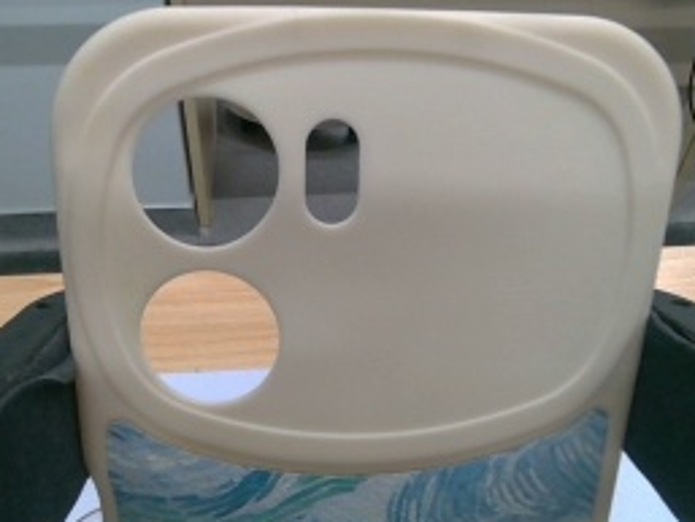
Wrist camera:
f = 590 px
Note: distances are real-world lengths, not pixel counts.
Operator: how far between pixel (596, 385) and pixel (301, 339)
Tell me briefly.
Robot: Estimated: 4.3 centimeters.
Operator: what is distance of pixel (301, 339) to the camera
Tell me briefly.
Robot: 7.7 centimeters from the camera.
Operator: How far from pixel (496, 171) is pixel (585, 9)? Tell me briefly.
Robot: Approximately 136.7 centimeters.
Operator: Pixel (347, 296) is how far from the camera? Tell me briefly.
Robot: Roughly 7.7 centimeters.
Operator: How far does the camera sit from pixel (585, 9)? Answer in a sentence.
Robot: I'd say 125.9 centimeters.
